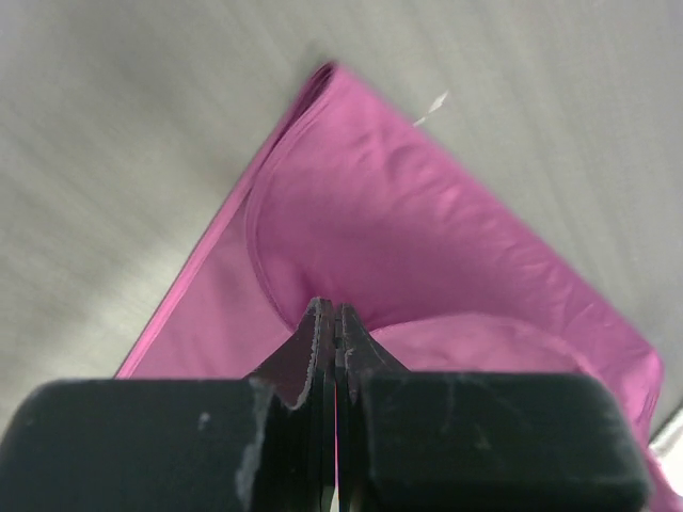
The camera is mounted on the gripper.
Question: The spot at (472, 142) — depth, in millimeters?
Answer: 288 millimeters.

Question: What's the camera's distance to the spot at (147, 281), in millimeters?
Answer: Depth: 230 millimeters.

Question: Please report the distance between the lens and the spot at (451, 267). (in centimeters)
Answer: Depth: 32.1 centimeters.

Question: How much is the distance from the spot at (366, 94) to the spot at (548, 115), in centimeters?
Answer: Just about 15.2 centimeters.

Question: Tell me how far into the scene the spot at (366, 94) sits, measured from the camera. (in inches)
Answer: About 9.6 inches.

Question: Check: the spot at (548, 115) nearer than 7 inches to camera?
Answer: No

